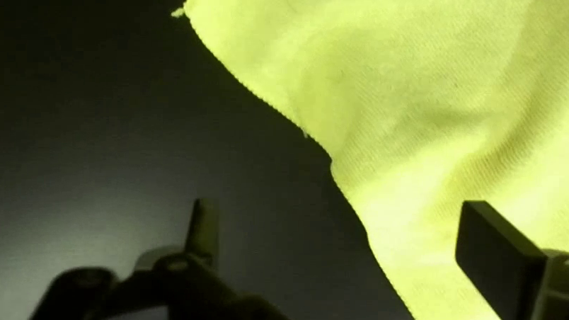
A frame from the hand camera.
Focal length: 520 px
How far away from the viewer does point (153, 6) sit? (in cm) It's roughly 28 centimetres from the lens.
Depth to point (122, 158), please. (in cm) Roughly 29 centimetres.
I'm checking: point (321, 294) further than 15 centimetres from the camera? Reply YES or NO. YES
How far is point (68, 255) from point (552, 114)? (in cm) Just about 27 centimetres.
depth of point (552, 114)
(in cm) Around 25 centimetres.
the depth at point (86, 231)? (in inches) The camera is 12 inches from point (86, 231).
